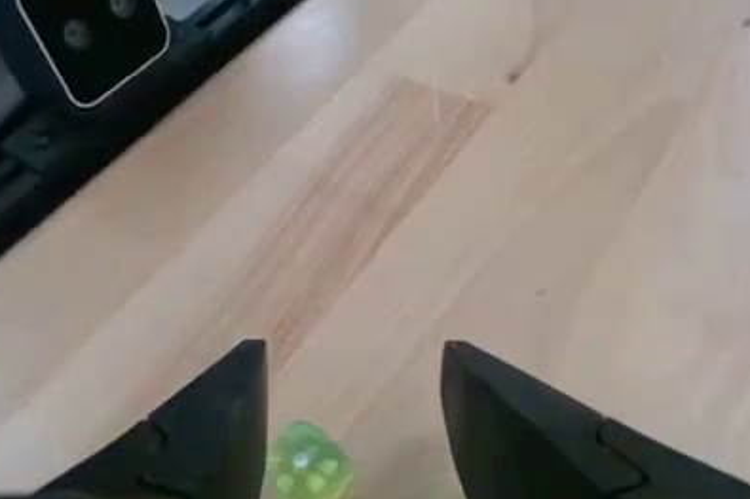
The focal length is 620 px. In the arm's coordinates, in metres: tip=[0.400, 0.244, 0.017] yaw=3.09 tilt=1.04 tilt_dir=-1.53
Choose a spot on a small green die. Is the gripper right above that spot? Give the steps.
Small green die: pixel (308, 475)
Where the gripper would land: (374, 434)
Error right in the image ≈ -0.013 m
Error up in the image ≈ -0.011 m
Image right, in the arm's axes = (cos(yaw), sin(yaw)) = (cos(3.09), sin(3.09)) = (-0.999, 0.052)
Image up, in the arm's axes = (-sin(yaw), cos(yaw)) = (-0.052, -0.999)
Move = error right · image right + error up · image up = -0.013 · (-0.999, 0.052) + (-0.011) · (-0.052, -0.999) = (0.014, 0.010) m
Target = tip + move = (0.400, 0.244) + (0.014, 0.010) = (0.414, 0.254) m
Distance to move = √(0.014² + 0.010²) = 0.017 m
Lined up (within 0.02 m)? 0.017 < 0.02, so yes
